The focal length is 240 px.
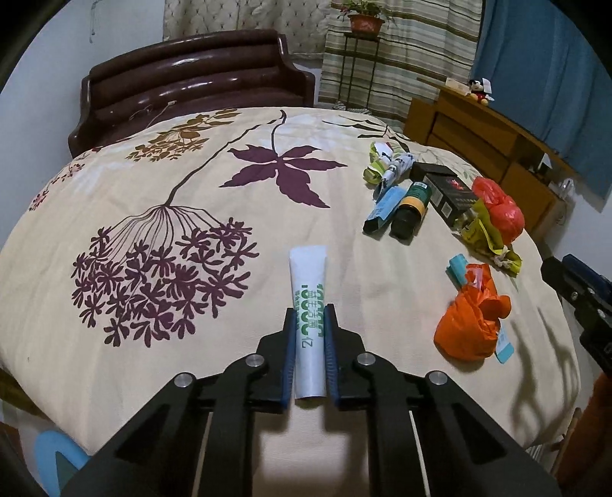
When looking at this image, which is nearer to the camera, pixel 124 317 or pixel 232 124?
pixel 124 317

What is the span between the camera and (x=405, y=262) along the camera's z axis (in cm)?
16.1

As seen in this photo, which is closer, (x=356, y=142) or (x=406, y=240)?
(x=406, y=240)

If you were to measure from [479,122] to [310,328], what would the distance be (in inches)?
61.02

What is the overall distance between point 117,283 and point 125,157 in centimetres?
24.8

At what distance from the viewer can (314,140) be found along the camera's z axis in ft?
0.927

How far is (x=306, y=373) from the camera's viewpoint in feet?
0.321

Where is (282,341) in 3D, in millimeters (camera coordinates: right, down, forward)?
(-11, 35, 91)

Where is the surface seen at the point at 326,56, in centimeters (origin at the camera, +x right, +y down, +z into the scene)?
(16.4, -196.1, 166.4)

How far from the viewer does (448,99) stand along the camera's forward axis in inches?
42.85

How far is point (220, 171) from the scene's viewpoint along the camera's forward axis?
218mm

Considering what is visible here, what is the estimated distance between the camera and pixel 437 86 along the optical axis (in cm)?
111.6

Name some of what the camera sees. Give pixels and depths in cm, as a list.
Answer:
- floral bedspread (152, 184): 20.0 cm
- white tube (308, 291): 12.6 cm

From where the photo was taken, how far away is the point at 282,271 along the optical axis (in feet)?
0.481

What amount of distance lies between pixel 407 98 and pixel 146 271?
2.395 metres

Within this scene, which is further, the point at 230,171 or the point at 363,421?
the point at 230,171

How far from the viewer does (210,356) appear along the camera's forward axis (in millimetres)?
106

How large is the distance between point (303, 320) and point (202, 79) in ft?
7.113
